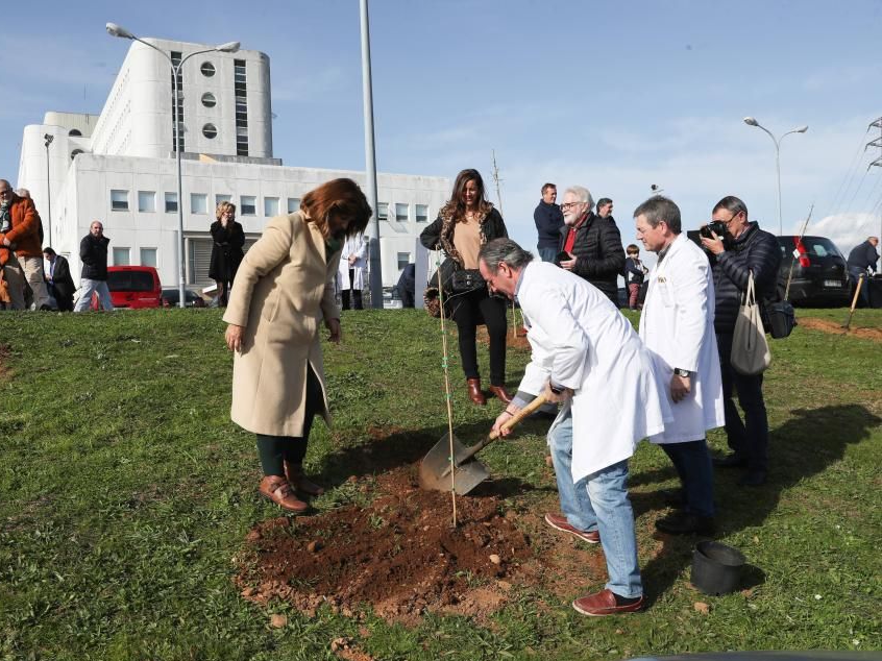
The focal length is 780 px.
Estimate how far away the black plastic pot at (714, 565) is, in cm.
413.7
